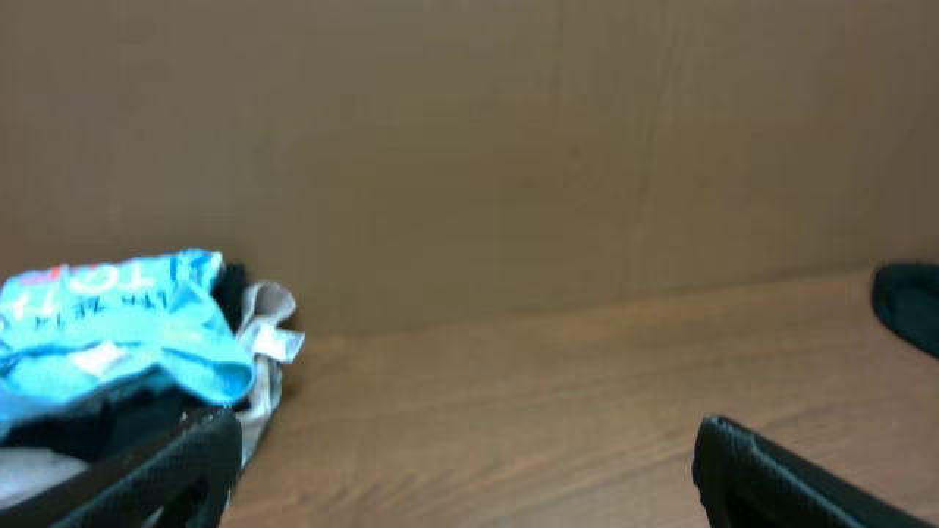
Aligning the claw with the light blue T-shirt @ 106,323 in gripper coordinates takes 319 millimeters left and 155 millimeters down.
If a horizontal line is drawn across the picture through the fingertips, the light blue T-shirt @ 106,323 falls above it.
